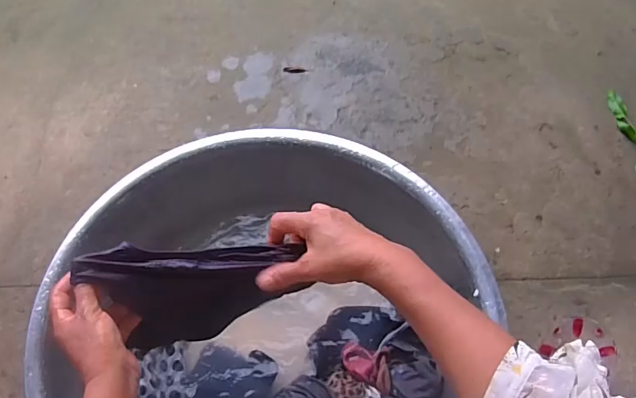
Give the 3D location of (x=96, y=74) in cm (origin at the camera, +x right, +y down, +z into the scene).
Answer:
(-56.4, -34.2, 111.5)

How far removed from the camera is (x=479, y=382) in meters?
0.332

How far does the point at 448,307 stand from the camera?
1.218 ft

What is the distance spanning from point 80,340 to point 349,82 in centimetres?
85.2

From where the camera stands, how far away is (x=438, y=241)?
656 millimetres

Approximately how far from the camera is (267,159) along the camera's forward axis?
720mm

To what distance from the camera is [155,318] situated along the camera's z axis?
19.46 inches

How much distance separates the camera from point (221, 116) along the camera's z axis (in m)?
1.022

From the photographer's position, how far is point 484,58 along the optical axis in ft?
3.698

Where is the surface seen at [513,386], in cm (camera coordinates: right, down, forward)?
(15.1, 13.3, 31.3)

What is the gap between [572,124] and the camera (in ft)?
3.394

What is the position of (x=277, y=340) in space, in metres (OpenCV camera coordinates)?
(-0.062, 0.220, 0.711)

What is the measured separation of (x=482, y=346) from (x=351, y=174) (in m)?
0.399

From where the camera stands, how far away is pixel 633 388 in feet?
2.360
